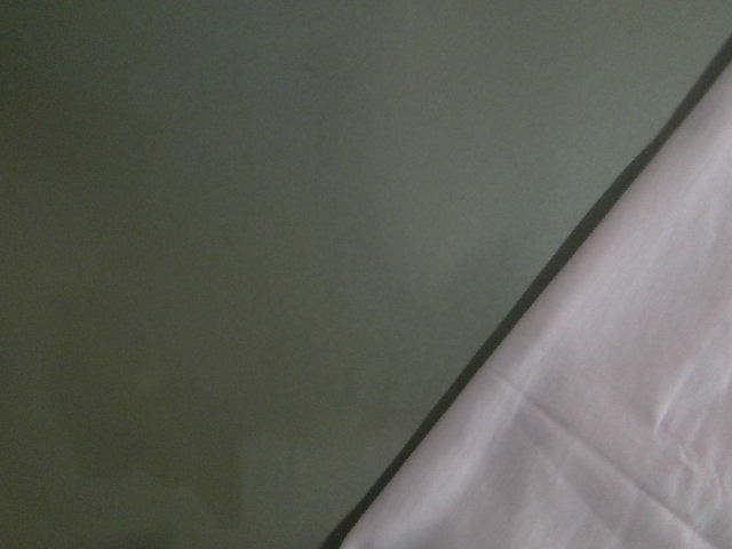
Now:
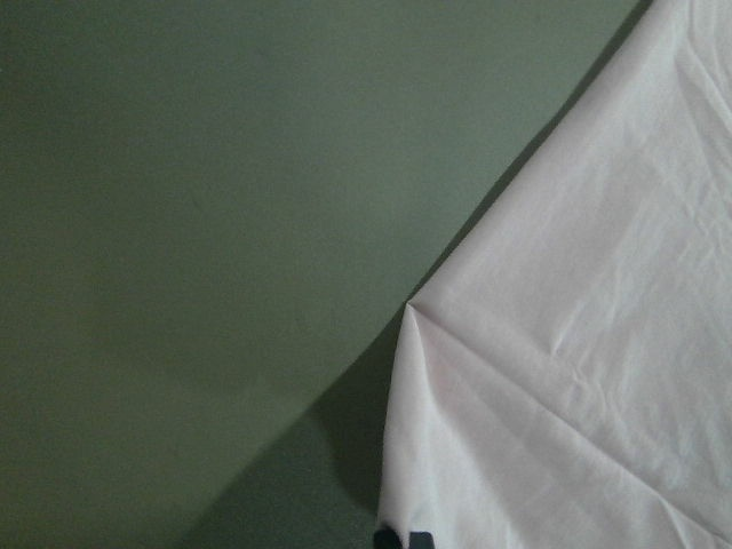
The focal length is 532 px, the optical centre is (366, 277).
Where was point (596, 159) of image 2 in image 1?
[707, 189]
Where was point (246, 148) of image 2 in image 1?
[288, 176]
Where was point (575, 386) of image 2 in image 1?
[684, 467]
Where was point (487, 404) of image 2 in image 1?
[575, 489]
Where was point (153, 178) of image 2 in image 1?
[180, 212]
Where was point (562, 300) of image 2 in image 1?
[666, 361]
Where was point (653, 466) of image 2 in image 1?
out of view
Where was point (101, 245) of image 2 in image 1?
[117, 290]
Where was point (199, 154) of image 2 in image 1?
[234, 184]
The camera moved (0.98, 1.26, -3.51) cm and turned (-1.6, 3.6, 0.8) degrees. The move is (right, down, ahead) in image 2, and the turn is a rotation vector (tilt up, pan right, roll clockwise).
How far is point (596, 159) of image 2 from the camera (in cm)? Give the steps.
Same point in image 1: (707, 189)
Lens distortion: small
Corrected for the turn = (707, 189) rotated by (1.6, -3.6, -0.8) degrees = (662, 173)
Parallax in x = 662 - 596 = 66 px
Pixels from centre = 662 - 366 = 296 px
Depth = (focal length · move right - pixels from centre · move ahead) / parallax = (532 · 0.98 - 296 · (-3.51)) / 66 = (521.36 - (-1038.96)) / 66 = 1560.32 / 66 = 23.6 cm
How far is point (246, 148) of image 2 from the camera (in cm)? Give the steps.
Same point in image 1: (288, 176)
Lens distortion: small
Corrected for the turn = (288, 176) rotated by (1.6, -3.6, -0.8) degrees = (251, 161)
Parallax in y = 161 - 148 = 13 px
Pixels from centre = 161 - 277 = -116 px
Depth = (focal length · move down - pixels from centre · move ahead) / parallax = (532 · 1.26 - (-116) · (-3.51)) / 13 = (670.32 - 407.16) / 13 = 263.16 / 13 = 20.2 cm
